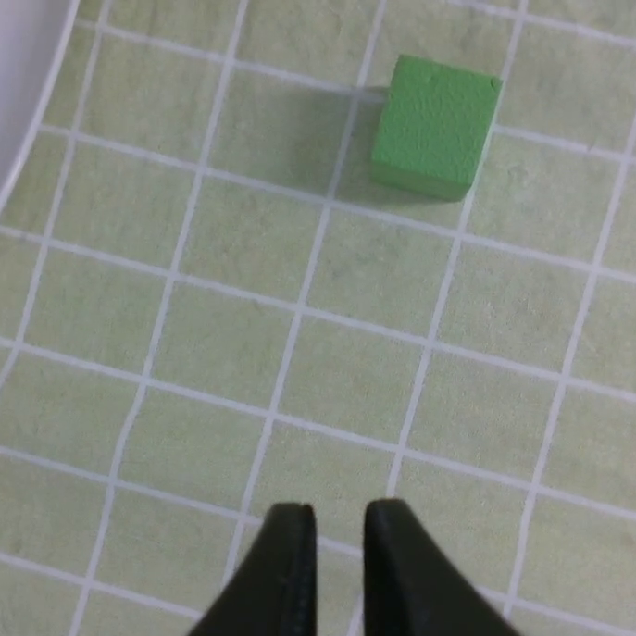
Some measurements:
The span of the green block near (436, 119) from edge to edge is 0.034 meters.
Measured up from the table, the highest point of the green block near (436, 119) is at 0.036 meters.
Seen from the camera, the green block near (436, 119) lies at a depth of 0.271 meters.
